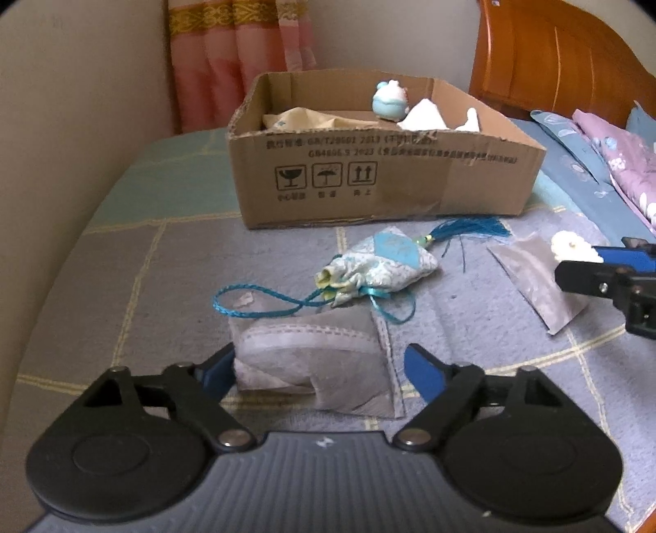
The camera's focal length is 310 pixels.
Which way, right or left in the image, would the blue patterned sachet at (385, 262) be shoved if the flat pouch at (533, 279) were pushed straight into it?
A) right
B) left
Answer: B) left
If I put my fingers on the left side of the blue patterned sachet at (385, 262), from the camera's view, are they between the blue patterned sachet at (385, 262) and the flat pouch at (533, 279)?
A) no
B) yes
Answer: A) no
